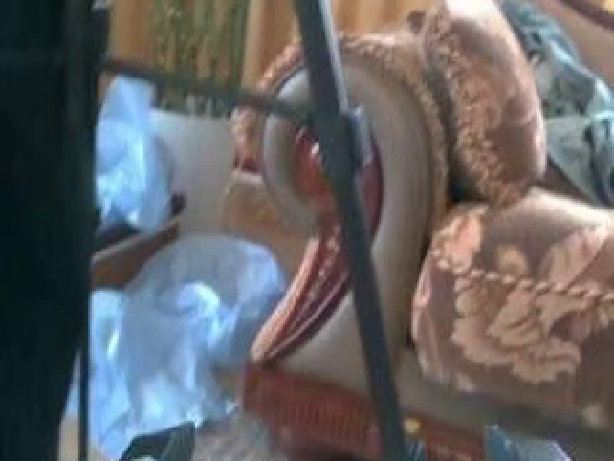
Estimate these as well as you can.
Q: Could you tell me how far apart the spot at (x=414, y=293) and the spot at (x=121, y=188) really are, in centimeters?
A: ~75.3 centimeters.
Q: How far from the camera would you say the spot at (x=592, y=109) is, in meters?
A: ~1.418 meters.
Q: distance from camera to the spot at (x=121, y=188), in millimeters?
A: ~1463 millimeters.
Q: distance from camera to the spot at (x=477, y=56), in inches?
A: ~41.3 inches.
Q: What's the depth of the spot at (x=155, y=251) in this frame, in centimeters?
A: ~155.4 centimeters.
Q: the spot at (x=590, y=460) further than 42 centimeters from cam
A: Yes.
